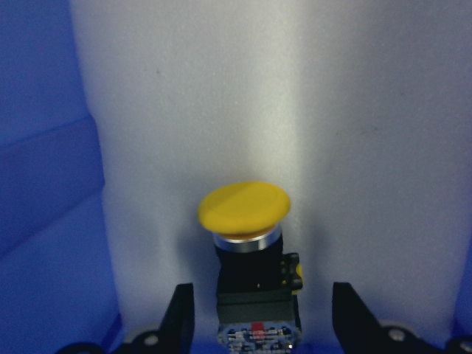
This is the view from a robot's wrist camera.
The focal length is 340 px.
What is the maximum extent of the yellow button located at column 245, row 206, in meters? It comes to about 0.044 meters.
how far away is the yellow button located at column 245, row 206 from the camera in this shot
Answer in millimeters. About 155 millimeters from the camera.
